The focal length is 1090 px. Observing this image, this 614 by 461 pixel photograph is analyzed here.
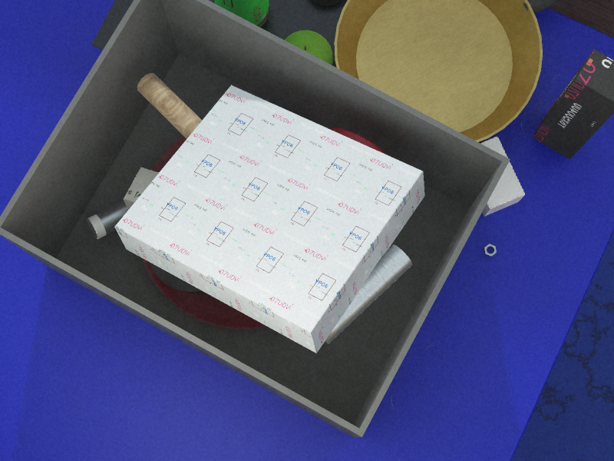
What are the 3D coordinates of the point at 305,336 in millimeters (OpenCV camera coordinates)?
(-1, 94, 969)

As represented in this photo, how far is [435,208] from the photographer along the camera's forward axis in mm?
1260

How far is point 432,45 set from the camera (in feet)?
4.252

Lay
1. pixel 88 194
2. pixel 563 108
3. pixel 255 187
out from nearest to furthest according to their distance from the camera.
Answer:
pixel 255 187 < pixel 563 108 < pixel 88 194

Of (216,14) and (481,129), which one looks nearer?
(216,14)

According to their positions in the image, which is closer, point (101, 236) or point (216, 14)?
point (216, 14)

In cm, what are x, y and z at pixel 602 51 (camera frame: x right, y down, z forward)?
(35.4, -21.4, 130.0)

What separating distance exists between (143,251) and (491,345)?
425mm

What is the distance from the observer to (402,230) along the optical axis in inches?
49.41

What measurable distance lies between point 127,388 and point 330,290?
0.359 meters

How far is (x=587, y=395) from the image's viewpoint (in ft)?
6.338

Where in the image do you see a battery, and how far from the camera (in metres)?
(107, 220), 1.207 metres

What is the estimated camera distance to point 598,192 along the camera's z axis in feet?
4.159

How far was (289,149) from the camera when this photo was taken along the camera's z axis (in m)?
1.062

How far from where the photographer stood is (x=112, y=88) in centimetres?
113.4

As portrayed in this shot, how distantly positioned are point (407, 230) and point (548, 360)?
217 millimetres

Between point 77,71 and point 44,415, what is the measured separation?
403 mm

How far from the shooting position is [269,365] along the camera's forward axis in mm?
1226
